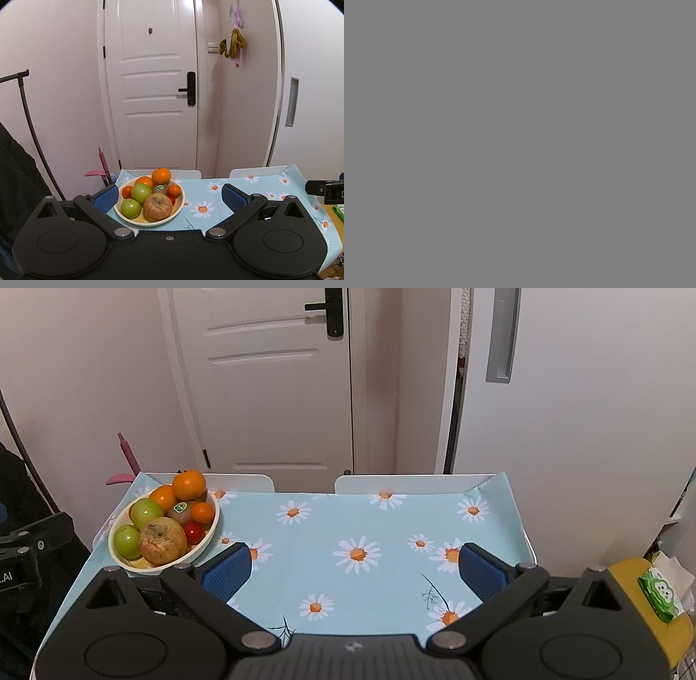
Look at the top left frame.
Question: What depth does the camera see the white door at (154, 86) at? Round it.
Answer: 124 cm

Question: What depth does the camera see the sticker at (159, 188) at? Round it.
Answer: 45 cm

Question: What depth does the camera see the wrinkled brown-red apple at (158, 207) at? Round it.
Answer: 36 cm

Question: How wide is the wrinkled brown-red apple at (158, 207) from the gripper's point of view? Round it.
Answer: 7 cm

